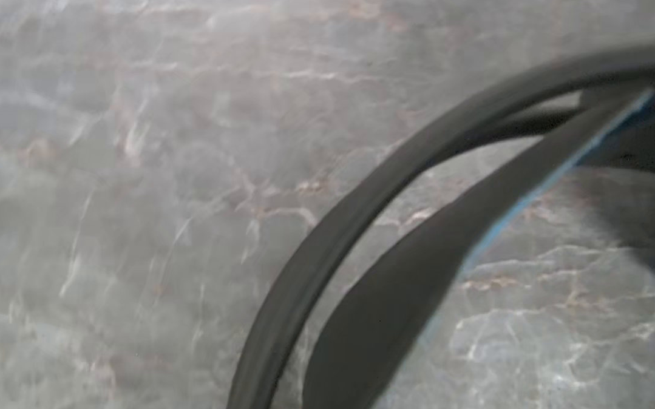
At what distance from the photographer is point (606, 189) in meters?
0.14

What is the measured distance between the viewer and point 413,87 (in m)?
0.14

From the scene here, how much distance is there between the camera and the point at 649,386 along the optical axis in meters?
0.13

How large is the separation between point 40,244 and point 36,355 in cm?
3.1

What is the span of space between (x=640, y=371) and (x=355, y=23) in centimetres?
13.1

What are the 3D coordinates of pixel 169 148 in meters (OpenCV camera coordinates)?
(-0.049, -0.016, 0.122)

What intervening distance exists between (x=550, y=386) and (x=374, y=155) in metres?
0.08

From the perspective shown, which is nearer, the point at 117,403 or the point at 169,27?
the point at 117,403

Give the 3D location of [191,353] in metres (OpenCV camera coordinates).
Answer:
(-0.040, 0.041, 0.111)

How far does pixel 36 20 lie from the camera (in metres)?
0.12

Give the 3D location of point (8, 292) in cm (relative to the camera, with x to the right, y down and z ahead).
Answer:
(-9.5, 2.4, 10.6)

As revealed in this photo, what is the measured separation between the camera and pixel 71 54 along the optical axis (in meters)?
0.12

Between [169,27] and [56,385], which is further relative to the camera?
[169,27]

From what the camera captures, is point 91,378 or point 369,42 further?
point 369,42

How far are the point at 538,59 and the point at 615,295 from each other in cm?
7.2

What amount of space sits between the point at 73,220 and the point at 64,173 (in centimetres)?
1.4

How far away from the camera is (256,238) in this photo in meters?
0.12

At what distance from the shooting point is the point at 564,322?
0.428ft

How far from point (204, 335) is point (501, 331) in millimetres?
88

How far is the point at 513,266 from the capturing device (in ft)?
0.43

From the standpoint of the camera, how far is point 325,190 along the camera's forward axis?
0.13 m
